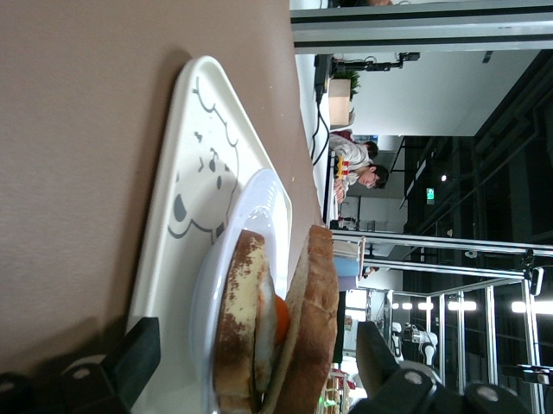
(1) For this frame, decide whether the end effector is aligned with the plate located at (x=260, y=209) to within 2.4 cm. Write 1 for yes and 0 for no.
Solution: 0
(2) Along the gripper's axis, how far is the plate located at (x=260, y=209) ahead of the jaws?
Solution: 12.5 cm
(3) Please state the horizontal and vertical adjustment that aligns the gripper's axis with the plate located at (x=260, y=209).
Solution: left 0.6 cm, up 5.3 cm
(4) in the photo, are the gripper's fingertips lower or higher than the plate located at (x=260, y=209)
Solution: lower
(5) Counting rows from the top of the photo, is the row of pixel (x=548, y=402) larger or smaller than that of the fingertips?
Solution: larger
